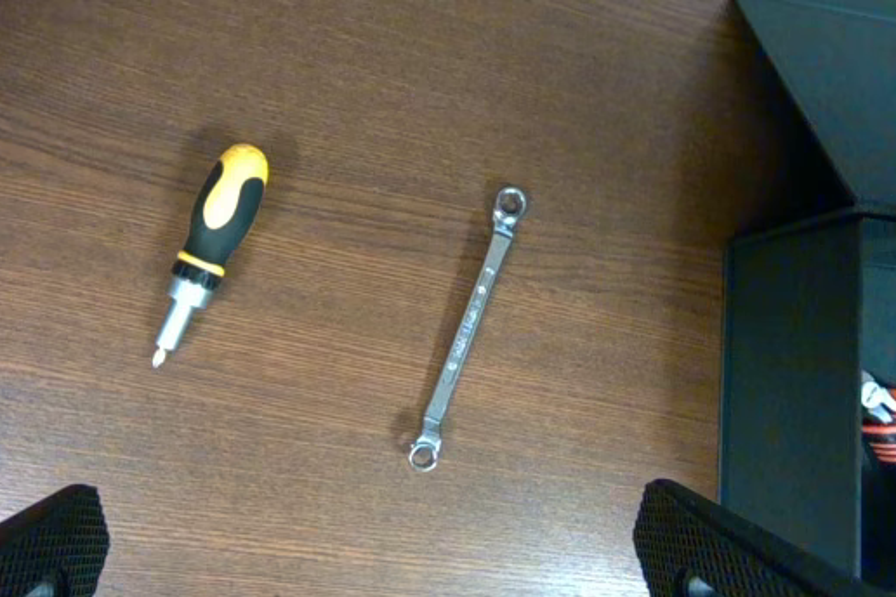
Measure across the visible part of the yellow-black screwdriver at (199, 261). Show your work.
True size ≈ 12.0 cm
Edge pixels: (151, 358), (256, 148)
Size in the image = √((256 - 151)² + (358 - 148)²) = 235 px
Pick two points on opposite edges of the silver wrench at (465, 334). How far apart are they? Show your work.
True size ≈ 16.9 cm
Edge pixels: (420, 469), (516, 188)
Size in the image = √((516 - 420)² + (469 - 188)²) = 297 px
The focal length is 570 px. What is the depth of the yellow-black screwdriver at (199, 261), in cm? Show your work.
Depth = focal length × true size / size in the image = 570 × 12.0 / 235 = 29.1 cm
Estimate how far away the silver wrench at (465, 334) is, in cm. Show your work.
Depth = focal length × true size / size in the image = 570 × 16.9 / 297 = 32.4 cm
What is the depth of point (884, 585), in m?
0.277
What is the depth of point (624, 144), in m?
0.345
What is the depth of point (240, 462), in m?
0.296
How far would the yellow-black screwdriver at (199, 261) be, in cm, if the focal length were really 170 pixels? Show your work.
Depth = focal length × true size / size in the image = 170 × 12.0 / 235 = 8.7 cm
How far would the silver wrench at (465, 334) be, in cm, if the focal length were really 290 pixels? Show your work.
Depth = focal length × true size / size in the image = 290 × 16.9 / 297 = 16.5 cm
